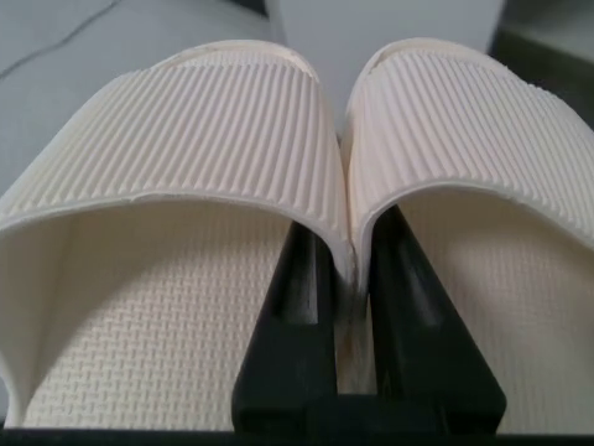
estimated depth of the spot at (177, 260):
14.5 cm
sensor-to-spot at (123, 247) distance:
14.1 cm
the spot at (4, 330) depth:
12.3 cm
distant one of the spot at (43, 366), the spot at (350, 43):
The spot at (350, 43)
